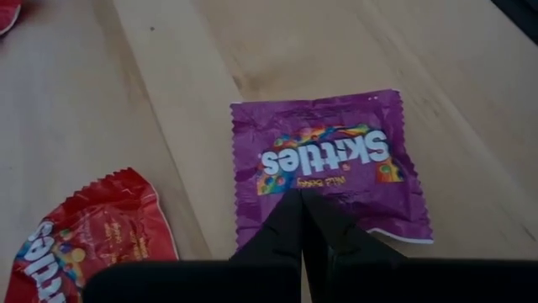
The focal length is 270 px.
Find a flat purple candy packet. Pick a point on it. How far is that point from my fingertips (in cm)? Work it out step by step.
Where the fingertips would meet: at (295, 201), depth ≈ 11.0 cm
Flat purple candy packet: at (327, 172), depth ≈ 11.7 cm
Ahead = object depth - fingertip depth = 11.7 - 11.0 = 0.7 cm
Right of the fingertips ≈ 1.4 cm
Down from the fingertips ≈ -1.1 cm
Total distance = sqrt(ahead^2 + right^2 + down^2) = sqrt(0.7^2 + 1.4^2 + (-1.1)^2) = 1.9 cm
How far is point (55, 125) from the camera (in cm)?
15.0
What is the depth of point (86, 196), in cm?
12.2
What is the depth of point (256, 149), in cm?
12.7
